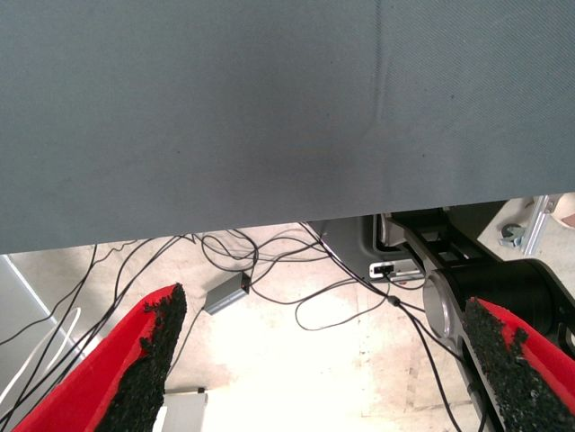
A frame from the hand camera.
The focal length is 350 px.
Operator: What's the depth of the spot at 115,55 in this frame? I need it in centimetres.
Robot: 18.8 cm.
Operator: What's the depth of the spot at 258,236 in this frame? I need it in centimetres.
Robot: 136.0 cm.
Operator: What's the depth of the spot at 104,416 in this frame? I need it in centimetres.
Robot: 6.0 cm.
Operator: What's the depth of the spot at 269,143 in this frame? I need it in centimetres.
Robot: 22.1 cm.
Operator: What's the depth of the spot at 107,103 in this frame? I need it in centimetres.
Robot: 20.3 cm.
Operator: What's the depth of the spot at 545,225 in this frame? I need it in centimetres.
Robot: 127.9 cm.
